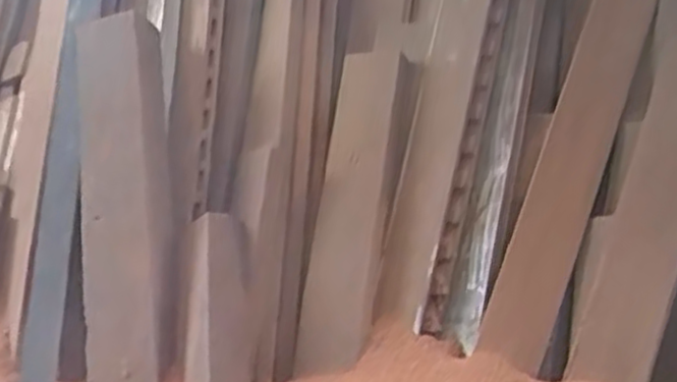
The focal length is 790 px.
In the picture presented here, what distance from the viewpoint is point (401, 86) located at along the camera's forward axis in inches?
49.99

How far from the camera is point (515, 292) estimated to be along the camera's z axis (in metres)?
1.346

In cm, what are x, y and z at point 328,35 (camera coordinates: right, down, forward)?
(-1.7, -26.6, 134.3)

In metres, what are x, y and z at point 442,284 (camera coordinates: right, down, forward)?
(0.162, 0.146, 1.223)

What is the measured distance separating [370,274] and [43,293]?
0.546 m

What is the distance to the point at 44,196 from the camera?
4.486 feet

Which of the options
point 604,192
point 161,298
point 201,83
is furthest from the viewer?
point 201,83

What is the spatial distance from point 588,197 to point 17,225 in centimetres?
95.6

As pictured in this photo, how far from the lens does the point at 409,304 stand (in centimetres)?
122.9

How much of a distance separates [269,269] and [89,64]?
485 millimetres

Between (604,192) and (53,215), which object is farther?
(53,215)

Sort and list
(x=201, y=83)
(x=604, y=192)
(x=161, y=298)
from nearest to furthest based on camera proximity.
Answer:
1. (x=604, y=192)
2. (x=161, y=298)
3. (x=201, y=83)

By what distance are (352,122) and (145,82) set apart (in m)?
0.373

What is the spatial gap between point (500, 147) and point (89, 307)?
2.302ft

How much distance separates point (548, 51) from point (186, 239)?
25.39 inches

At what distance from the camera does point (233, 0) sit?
4.620ft

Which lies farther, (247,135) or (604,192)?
(247,135)

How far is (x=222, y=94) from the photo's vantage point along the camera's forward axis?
1381mm

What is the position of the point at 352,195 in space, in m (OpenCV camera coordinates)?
(0.024, 0.007, 1.290)

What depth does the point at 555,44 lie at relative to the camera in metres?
1.177

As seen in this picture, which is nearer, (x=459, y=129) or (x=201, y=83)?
(x=459, y=129)

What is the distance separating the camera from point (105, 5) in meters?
1.426

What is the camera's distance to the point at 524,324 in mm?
1334
